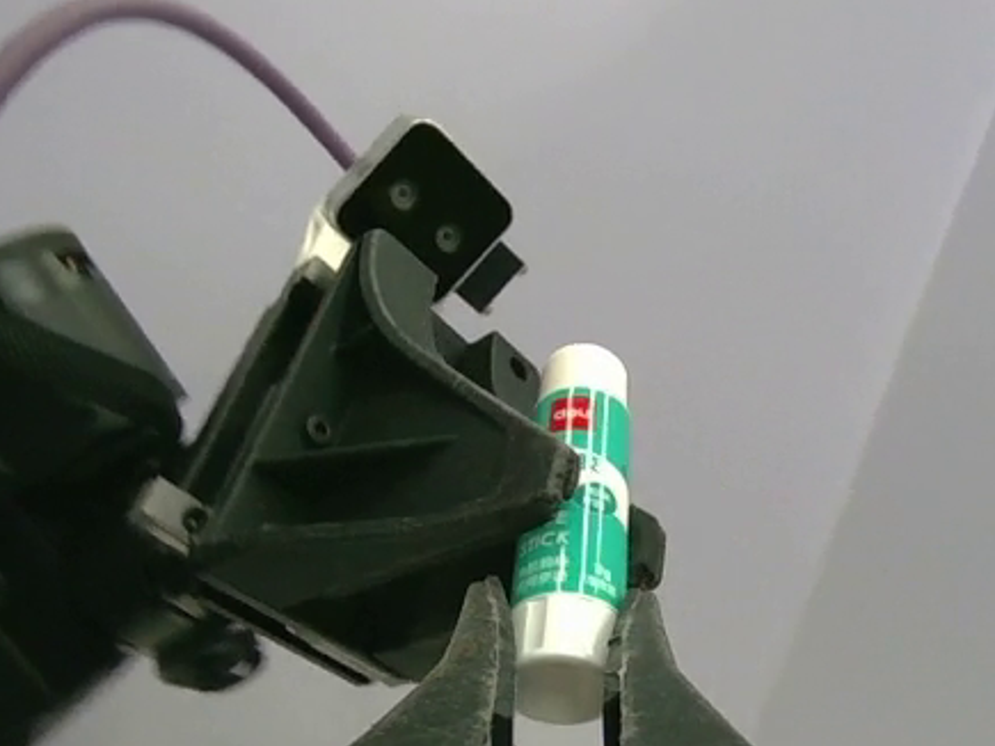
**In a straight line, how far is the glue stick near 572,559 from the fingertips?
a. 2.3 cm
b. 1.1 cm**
b. 1.1 cm

